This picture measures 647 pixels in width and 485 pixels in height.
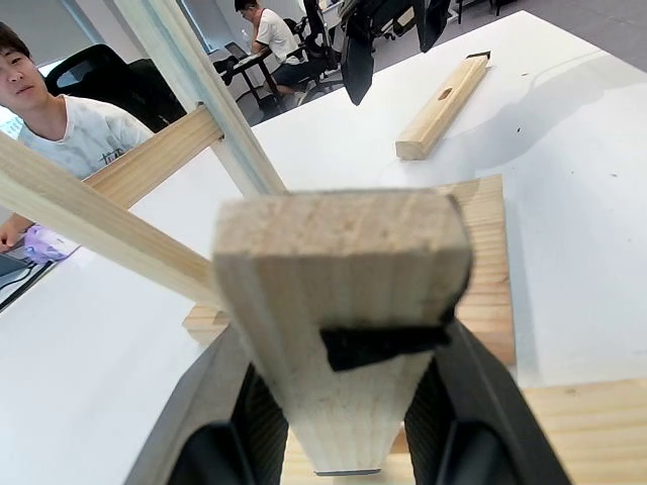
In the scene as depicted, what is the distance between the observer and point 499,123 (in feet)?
1.05

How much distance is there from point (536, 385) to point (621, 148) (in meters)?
0.20

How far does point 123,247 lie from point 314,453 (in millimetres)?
153

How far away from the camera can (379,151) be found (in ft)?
1.27

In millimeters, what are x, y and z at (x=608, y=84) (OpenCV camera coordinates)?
(265, -174, 293)

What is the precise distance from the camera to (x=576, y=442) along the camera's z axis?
116 mm

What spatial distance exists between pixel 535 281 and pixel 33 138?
1.34 meters

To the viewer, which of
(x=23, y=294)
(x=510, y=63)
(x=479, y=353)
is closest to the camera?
(x=479, y=353)

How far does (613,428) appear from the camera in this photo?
0.11 metres

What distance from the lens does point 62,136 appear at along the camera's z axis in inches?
37.52

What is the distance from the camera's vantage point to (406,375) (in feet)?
0.20

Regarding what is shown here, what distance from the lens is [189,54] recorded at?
0.742 feet

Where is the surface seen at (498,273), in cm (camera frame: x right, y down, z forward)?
(8.7, 0.5, 16.3)

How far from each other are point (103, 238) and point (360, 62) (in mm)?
245

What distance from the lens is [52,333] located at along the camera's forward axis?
0.39m

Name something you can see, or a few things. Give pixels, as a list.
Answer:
- short crossbar (343,303)

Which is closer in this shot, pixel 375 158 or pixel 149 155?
pixel 149 155

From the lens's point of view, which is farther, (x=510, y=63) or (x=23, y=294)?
(x=23, y=294)
